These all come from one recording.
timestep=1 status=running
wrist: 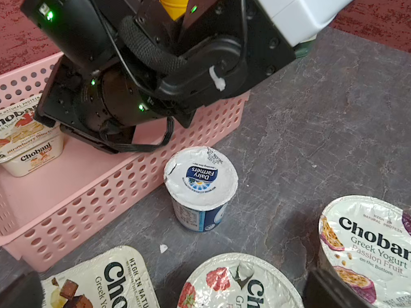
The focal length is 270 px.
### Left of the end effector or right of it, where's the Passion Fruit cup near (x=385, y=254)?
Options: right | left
right

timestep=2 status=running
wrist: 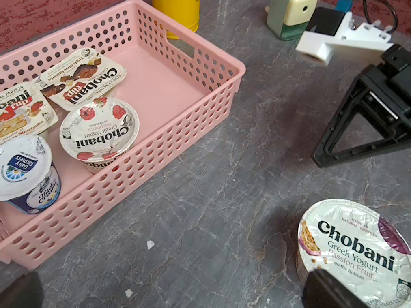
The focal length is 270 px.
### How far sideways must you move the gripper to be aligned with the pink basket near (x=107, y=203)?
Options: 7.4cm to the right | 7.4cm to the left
7.4cm to the left

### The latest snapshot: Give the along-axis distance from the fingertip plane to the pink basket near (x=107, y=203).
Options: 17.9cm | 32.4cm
17.9cm

